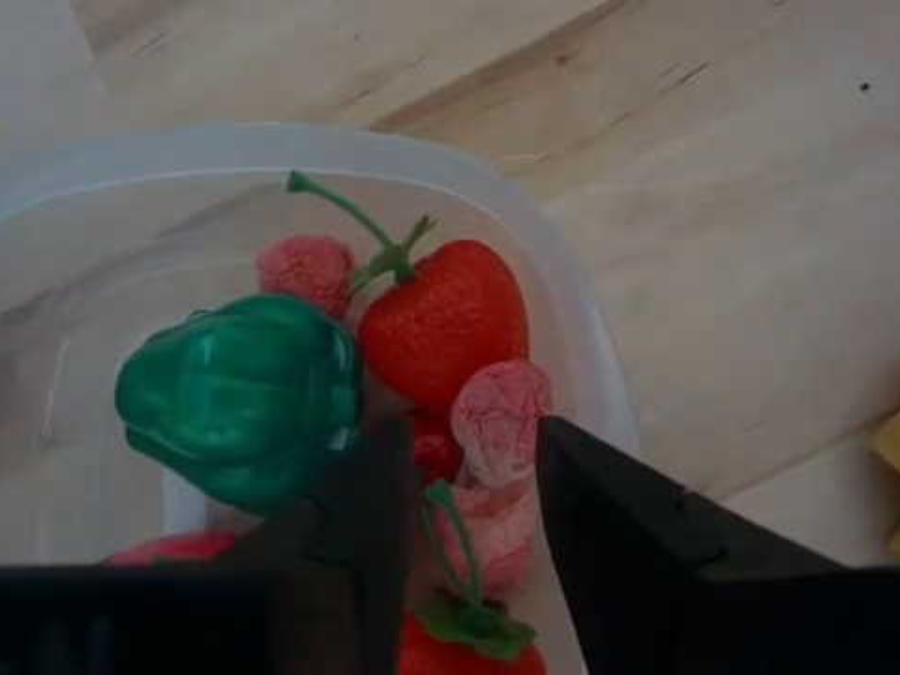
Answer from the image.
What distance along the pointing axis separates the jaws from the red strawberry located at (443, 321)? Roughly 2.1 cm.
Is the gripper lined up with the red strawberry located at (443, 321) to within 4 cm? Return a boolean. True
